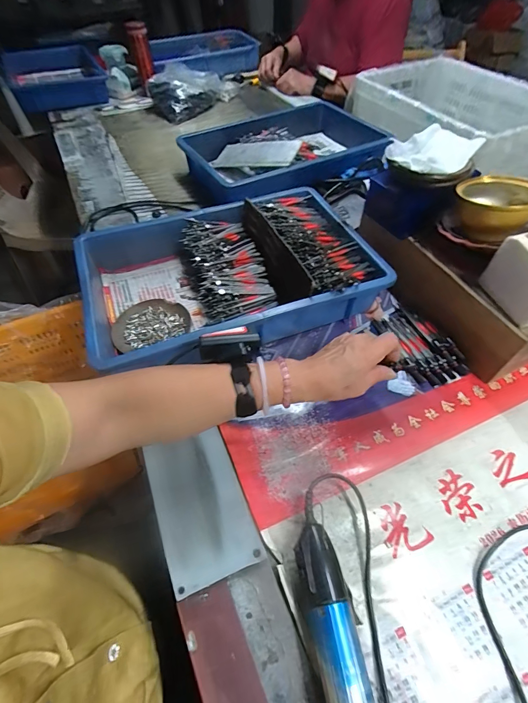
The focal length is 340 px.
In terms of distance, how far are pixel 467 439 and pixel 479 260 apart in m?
0.23

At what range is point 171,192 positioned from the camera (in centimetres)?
77.7

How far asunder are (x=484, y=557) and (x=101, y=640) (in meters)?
0.38

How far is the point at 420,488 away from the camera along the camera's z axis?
39.7 centimetres

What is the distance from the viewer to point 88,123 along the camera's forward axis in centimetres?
104.7

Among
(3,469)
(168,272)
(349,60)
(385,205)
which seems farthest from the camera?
(349,60)

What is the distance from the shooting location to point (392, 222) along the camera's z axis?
548mm

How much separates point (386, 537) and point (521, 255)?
0.35 metres

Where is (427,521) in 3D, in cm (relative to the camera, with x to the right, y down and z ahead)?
(17.9, 18.7, 37.7)

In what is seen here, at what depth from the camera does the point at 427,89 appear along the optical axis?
3.644 feet

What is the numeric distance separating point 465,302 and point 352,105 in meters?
0.89

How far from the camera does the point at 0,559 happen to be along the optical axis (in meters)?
0.22

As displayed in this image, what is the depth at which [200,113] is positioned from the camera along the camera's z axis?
3.514 feet

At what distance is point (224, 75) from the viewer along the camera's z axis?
4.124ft

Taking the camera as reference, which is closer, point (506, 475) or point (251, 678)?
point (251, 678)

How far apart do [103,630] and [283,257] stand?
50.9 centimetres

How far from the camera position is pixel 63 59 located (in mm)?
1284

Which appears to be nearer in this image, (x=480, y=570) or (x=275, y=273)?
(x=480, y=570)

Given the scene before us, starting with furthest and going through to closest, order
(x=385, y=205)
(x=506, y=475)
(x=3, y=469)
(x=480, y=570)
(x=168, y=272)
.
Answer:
(x=168, y=272)
(x=385, y=205)
(x=506, y=475)
(x=480, y=570)
(x=3, y=469)

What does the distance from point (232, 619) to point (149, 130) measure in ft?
3.96

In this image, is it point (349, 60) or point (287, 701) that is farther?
point (349, 60)

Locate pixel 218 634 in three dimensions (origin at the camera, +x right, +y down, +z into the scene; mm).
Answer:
(-43, 263, 318)

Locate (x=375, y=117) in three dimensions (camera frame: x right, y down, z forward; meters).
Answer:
(0.331, -0.700, 1.024)
